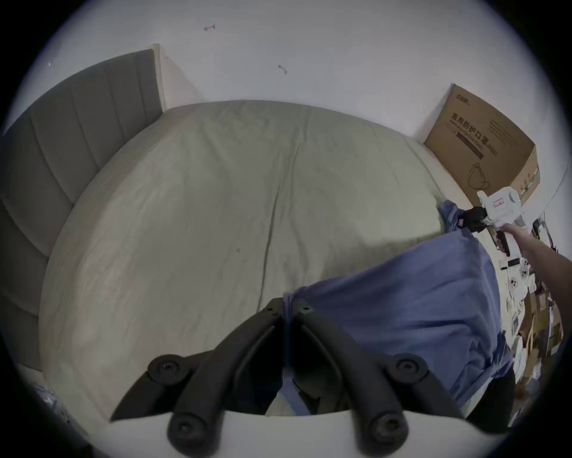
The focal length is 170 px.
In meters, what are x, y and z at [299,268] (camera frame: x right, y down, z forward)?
(0.017, 0.049, 0.208)

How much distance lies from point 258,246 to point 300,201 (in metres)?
0.106

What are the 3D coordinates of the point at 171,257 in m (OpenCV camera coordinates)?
(-0.153, 0.037, 0.191)

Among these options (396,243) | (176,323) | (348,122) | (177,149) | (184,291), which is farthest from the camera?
(348,122)

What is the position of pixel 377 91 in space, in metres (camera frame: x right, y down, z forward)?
(0.448, -0.674, 0.566)

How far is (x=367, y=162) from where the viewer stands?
1.292ft

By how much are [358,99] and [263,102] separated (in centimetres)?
45.8

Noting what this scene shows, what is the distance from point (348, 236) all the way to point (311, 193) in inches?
3.87

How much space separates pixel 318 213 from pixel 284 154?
0.568 feet

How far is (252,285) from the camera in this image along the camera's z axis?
0.188 meters

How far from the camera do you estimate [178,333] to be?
14.1 centimetres

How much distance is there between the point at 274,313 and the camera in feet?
0.286

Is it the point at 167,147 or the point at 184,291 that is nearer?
the point at 184,291

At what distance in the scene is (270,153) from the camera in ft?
1.134

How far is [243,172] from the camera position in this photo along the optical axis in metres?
0.300

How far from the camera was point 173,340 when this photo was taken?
0.442ft

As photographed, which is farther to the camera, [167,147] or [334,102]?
[334,102]

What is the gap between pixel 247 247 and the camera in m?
0.215

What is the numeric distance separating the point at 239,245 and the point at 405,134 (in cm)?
108.7

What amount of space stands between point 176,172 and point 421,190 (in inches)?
24.11

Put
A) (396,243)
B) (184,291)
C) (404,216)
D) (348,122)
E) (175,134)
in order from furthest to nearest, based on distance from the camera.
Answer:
(348,122), (175,134), (404,216), (396,243), (184,291)

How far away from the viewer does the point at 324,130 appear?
470 mm

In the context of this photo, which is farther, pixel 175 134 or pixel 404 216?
pixel 175 134
